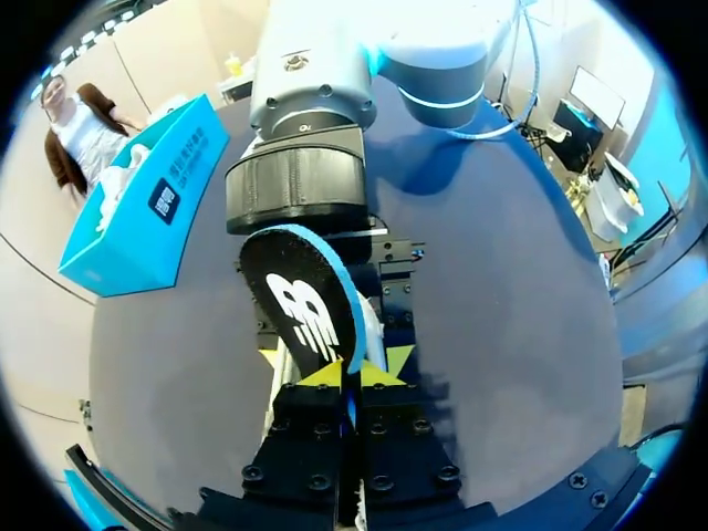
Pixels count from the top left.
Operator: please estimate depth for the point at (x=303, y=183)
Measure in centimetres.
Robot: 8.2 centimetres
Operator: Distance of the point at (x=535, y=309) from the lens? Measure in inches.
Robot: 8.0 inches
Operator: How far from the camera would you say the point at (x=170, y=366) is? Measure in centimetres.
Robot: 21.6 centimetres
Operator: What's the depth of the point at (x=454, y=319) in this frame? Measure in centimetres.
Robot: 21.4 centimetres
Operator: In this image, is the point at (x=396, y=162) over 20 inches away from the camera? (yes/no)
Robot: no
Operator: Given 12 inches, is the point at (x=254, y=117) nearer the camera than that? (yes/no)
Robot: yes
